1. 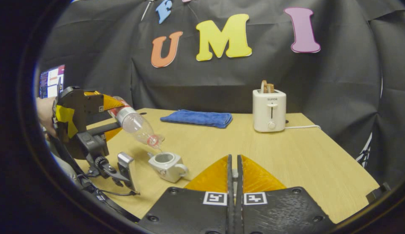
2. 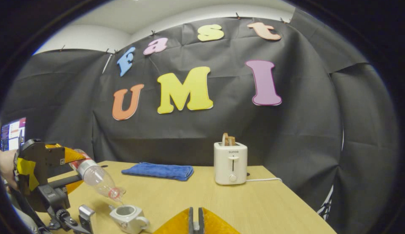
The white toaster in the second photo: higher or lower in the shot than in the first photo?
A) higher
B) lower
B
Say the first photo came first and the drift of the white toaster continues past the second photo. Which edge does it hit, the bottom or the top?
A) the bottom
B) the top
A
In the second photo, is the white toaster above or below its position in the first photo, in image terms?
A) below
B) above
A
